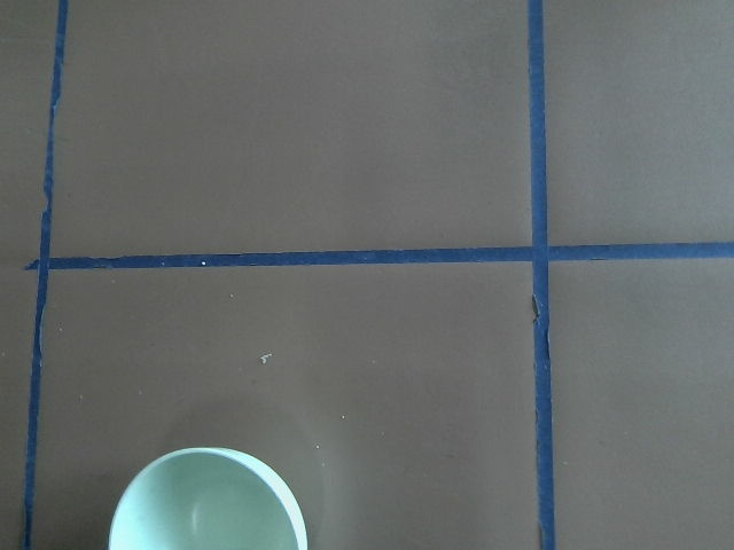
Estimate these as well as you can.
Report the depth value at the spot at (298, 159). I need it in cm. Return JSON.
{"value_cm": 41.1}

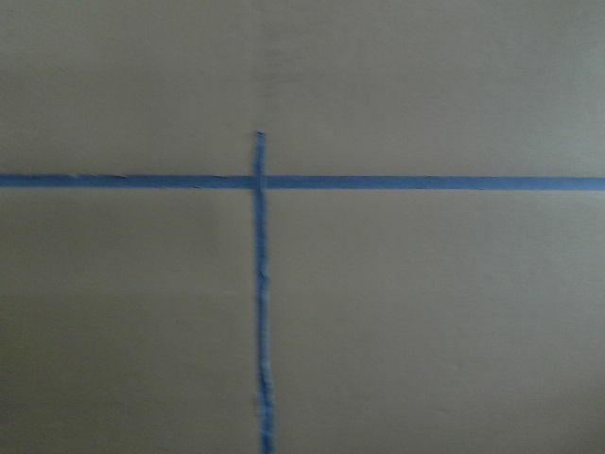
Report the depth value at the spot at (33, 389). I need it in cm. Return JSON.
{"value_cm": 31.5}

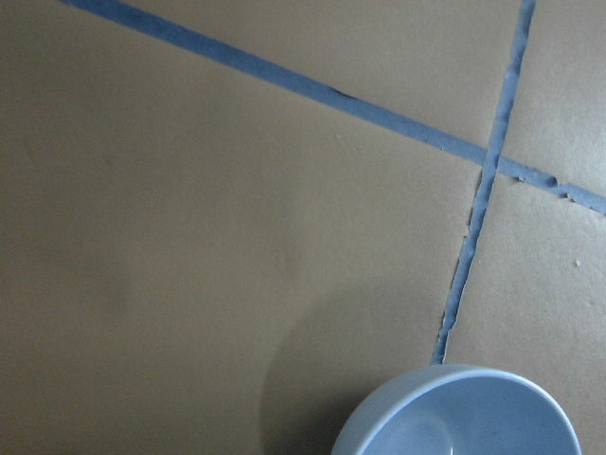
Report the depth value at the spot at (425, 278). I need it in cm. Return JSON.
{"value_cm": 25.3}

